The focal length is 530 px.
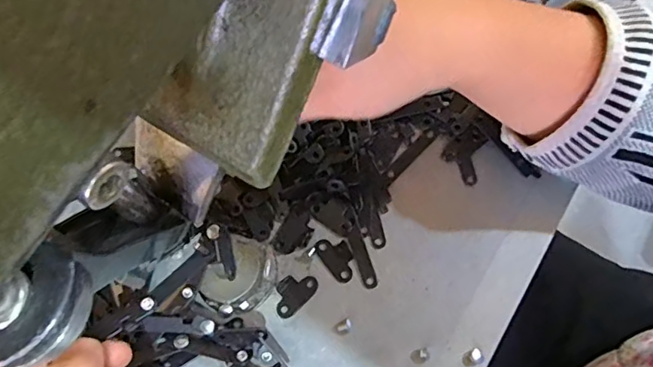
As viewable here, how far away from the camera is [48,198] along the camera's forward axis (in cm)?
8.1

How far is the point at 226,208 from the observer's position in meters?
0.320

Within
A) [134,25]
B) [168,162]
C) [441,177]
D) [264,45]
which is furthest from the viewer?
[441,177]

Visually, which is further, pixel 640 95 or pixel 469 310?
pixel 469 310

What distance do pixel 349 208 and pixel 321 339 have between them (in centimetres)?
7.7

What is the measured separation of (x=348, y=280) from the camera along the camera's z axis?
0.313 meters

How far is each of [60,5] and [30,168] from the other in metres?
0.024

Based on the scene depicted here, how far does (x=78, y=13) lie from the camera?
0.068 meters

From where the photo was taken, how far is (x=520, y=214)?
31.8cm

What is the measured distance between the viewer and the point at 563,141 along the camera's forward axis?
26.7cm

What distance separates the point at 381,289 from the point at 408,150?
0.088 m

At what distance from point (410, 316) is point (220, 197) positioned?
0.434ft

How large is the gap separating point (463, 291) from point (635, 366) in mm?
164

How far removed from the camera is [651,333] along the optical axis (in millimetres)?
393

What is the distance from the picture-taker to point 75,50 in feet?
0.233

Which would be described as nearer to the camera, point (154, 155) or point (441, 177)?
point (154, 155)

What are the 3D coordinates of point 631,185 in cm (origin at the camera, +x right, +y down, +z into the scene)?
(16.2, 0.1, 28.3)

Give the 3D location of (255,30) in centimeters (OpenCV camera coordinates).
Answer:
(-1.8, -3.9, 13.5)

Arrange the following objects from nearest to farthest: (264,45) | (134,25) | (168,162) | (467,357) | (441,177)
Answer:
(134,25) < (264,45) < (168,162) < (467,357) < (441,177)

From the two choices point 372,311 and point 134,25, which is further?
point 372,311

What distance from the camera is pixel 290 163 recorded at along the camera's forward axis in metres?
0.328

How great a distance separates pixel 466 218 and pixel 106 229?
21.0cm

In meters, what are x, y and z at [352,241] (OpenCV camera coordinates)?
(0.015, 0.034, 0.317)
